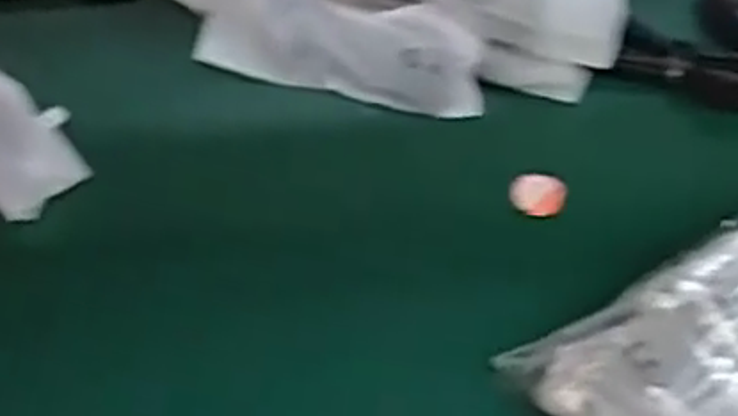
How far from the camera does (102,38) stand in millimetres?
644

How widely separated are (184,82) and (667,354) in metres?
0.303

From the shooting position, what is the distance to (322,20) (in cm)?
60.7

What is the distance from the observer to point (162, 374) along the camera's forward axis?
2.085 ft

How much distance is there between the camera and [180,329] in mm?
641

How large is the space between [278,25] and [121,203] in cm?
12.9

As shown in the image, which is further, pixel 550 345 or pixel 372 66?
pixel 372 66

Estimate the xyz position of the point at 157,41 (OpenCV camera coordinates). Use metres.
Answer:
(-0.119, -0.094, 0.645)

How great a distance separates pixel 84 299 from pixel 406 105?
20.0cm

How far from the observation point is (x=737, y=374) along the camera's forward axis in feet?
1.560

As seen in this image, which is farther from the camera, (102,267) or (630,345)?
(102,267)

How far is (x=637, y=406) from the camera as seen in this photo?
1.594 feet

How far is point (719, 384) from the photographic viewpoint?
47.4cm

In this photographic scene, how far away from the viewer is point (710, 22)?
63.1cm

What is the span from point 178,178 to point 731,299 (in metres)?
0.301

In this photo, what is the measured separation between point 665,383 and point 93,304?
304 mm

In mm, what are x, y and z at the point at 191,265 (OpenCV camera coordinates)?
(-99, 32, 642)

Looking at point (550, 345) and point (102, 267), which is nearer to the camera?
point (550, 345)

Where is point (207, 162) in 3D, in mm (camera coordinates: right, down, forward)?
(-90, -25, 637)

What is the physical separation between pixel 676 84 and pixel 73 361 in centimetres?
35.4

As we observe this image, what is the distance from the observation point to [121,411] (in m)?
0.627
